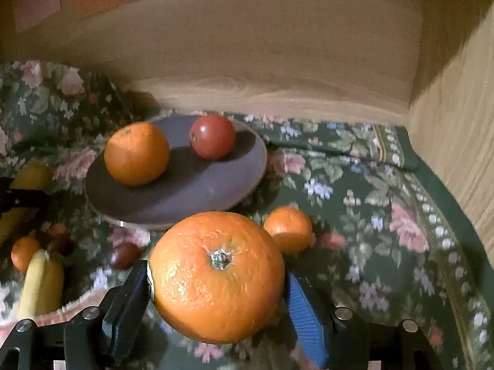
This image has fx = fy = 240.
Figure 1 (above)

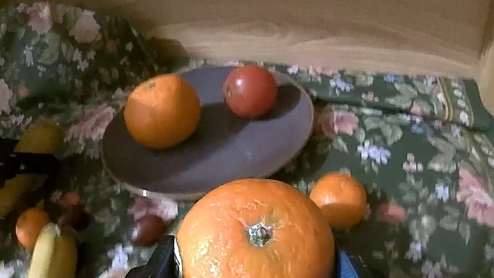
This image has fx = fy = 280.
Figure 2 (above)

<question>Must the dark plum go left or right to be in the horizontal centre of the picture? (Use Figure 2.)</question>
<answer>right</answer>
